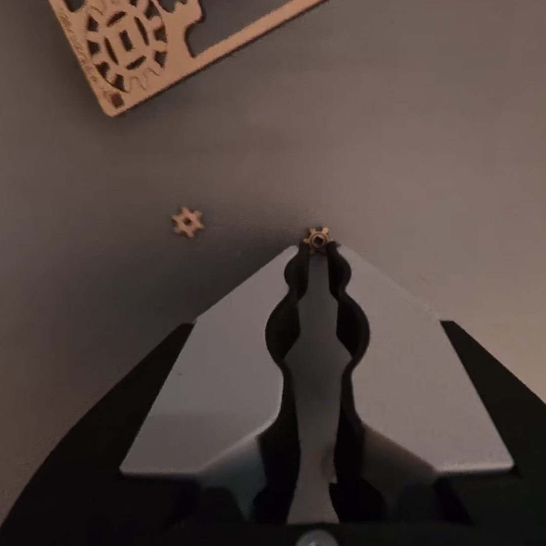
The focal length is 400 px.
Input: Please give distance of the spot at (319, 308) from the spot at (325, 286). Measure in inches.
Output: 0.4 in
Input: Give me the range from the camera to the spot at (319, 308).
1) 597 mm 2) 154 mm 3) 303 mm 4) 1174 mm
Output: 2
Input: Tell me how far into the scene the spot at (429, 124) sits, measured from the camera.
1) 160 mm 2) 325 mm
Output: 1
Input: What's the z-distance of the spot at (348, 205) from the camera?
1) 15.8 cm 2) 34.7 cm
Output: 1
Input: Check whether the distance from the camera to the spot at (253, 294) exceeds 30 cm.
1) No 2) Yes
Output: 1
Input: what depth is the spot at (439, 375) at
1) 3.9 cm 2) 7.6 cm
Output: 2
